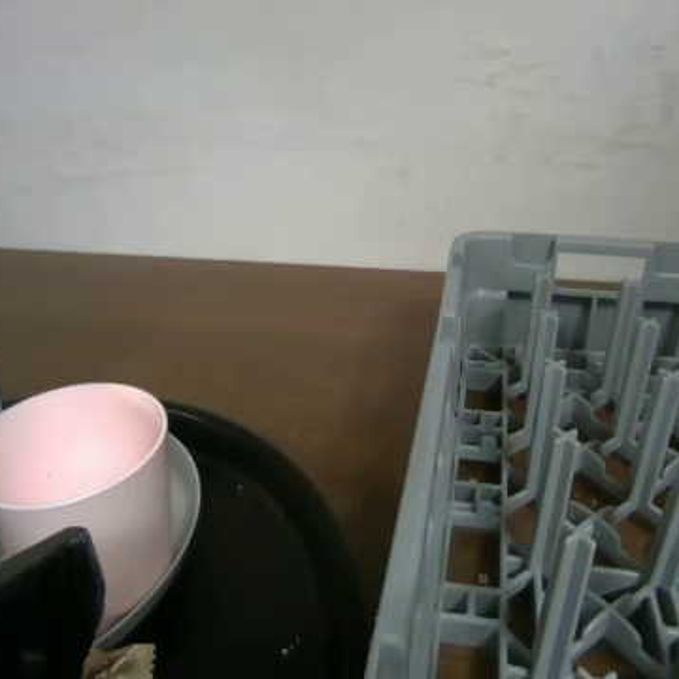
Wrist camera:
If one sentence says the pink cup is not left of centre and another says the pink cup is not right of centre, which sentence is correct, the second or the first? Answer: The second
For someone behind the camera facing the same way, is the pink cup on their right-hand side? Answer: No
